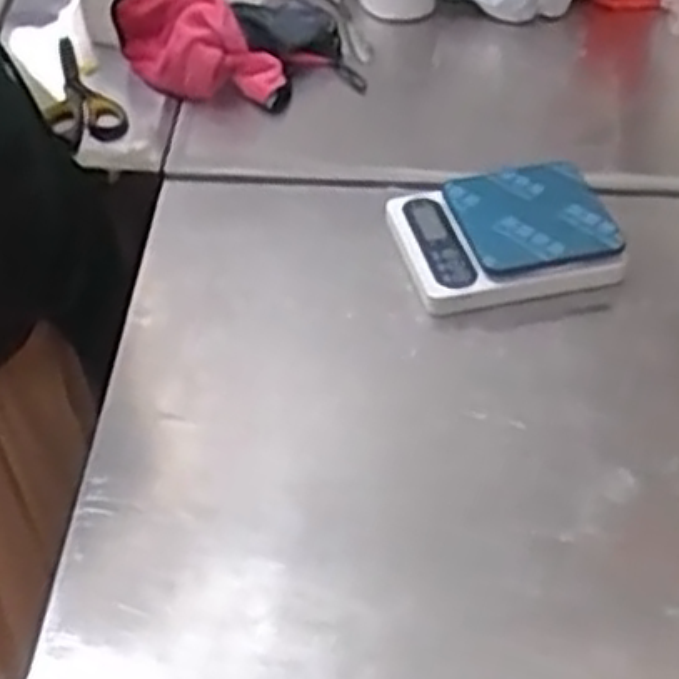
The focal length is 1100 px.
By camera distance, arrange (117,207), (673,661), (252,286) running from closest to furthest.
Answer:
(673,661) → (252,286) → (117,207)

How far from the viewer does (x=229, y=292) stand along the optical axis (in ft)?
2.947

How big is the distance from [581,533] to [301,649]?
199 millimetres

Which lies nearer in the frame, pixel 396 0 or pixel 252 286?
pixel 252 286

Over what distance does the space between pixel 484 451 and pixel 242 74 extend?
503 mm

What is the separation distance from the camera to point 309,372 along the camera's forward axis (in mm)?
836

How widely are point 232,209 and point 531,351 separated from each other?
298 millimetres

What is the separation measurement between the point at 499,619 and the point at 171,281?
402 mm

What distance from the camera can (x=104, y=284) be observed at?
37.46 inches

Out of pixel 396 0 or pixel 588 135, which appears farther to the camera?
pixel 396 0

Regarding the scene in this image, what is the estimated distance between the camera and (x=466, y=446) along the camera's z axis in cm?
76.6

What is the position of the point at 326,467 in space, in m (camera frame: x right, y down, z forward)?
(-0.009, 0.090, 0.766)

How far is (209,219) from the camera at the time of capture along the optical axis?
0.962 meters

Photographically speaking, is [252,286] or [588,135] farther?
[588,135]

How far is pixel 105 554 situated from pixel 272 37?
0.601 m

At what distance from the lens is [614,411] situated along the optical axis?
0.793 m

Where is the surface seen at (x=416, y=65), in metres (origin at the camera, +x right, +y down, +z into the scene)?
(0.084, -0.296, 1.189)

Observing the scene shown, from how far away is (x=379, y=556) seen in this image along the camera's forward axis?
71.5 cm

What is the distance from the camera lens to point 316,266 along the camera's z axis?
36.05 inches

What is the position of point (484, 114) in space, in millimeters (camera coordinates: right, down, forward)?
(159, -245, 1190)

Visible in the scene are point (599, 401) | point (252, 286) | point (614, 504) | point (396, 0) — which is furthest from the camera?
point (396, 0)

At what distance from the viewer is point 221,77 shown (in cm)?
108.9

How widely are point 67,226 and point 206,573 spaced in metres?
0.357
